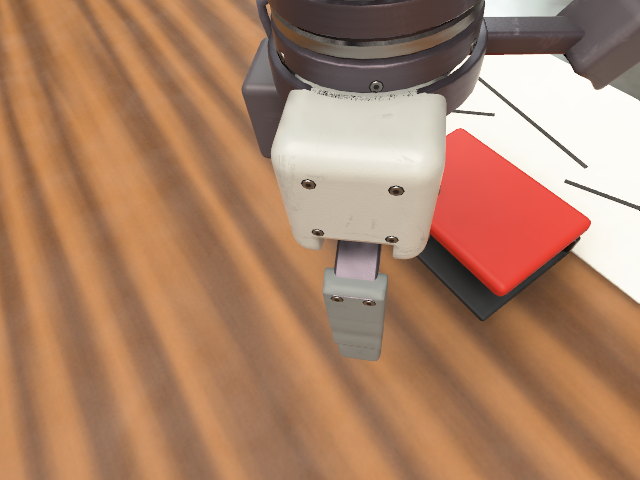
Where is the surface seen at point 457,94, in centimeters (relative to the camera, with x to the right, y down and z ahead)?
(4.0, -4.3, 11.8)

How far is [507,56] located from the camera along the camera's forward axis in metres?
0.396

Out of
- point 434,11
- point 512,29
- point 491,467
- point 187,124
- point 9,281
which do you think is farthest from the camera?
point 187,124

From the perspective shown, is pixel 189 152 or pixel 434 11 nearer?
pixel 434 11

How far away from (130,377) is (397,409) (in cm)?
18.4

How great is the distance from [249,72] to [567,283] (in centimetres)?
26.2

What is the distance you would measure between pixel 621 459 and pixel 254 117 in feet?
0.884

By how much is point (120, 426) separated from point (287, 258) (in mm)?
161

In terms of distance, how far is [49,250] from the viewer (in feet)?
1.148

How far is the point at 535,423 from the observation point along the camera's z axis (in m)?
0.242

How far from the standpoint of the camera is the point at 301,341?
0.284 m

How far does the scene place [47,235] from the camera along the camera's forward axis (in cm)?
35.9

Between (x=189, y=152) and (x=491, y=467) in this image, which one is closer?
(x=491, y=467)

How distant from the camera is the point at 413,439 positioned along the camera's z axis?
244 mm

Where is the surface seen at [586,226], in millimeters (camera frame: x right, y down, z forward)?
(173, -9, 263)

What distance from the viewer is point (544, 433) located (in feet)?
0.783

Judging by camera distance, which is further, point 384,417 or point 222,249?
point 222,249

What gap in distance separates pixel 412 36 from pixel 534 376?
236mm

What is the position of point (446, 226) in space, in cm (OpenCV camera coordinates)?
(8.5, -0.9, 27.2)

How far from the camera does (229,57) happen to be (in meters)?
0.476

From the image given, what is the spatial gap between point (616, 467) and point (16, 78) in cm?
68.8

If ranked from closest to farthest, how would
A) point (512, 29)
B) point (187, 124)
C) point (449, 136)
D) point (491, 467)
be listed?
point (512, 29), point (491, 467), point (449, 136), point (187, 124)

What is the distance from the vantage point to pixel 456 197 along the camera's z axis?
0.929 ft
